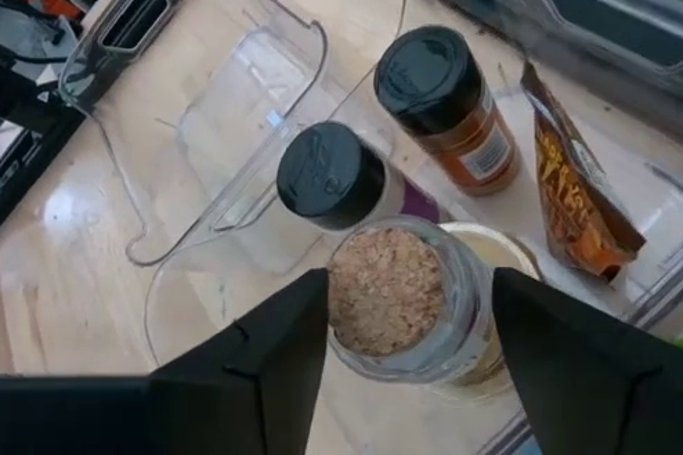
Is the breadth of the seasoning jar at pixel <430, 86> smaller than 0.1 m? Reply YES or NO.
YES
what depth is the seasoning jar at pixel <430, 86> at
~18.7 cm
